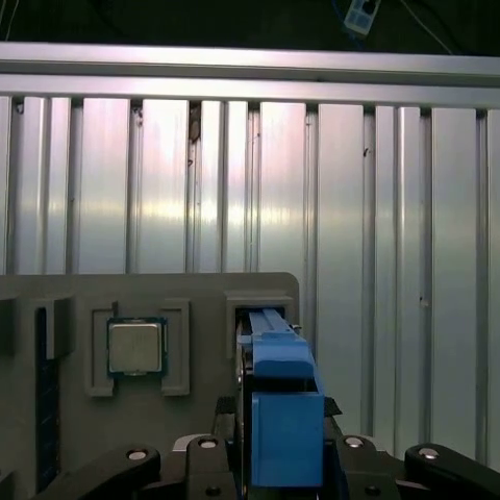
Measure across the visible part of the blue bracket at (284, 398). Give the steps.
Physical size ≈ 2.0 cm
Endpoints: (252, 398), (323, 398)
Size in pixels = 323 - 252 = 71 px
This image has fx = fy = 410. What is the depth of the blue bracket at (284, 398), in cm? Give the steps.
Depth = focal length · physical size / size in pixels = 410 · 2.0 / 71 = 11.5 cm
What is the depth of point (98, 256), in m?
0.274
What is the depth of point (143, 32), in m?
1.117
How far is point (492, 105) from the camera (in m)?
0.287
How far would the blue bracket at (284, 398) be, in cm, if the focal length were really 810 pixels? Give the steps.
Depth = focal length · physical size / size in pixels = 810 · 2.0 / 71 = 22.8 cm
